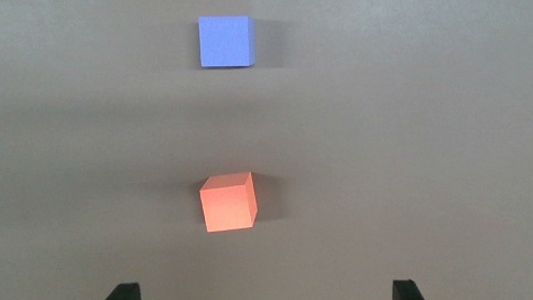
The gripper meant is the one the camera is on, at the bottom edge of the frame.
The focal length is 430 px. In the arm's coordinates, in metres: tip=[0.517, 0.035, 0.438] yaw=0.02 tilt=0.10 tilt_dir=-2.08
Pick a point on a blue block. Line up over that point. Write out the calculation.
Blue block: at (228, 45)
Where the gripper would land: (300, 112)
Offset right in the image ≈ -0.084 m
Offset up in the image ≈ 0.093 m
Image right, in the arm's axes = (cos(yaw), sin(yaw)) = (cos(0.02), sin(0.02)) = (1.000, 0.020)
Image up, in the arm's axes = (-sin(yaw), cos(yaw)) = (-0.020, 1.000)
Move = offset right × image right + offset up × image up = -0.084 × (1.000, 0.020) + 0.093 × (-0.020, 1.000) = (-0.086, 0.091) m
Target = tip + move = (0.517, 0.035) + (-0.086, 0.091) = (0.431, 0.126) m
Length of the move = √((-0.086)² + 0.091²) = 0.125 m
Lined up already (within 0.02 m)? 0.125 ≥ 0.02, so no
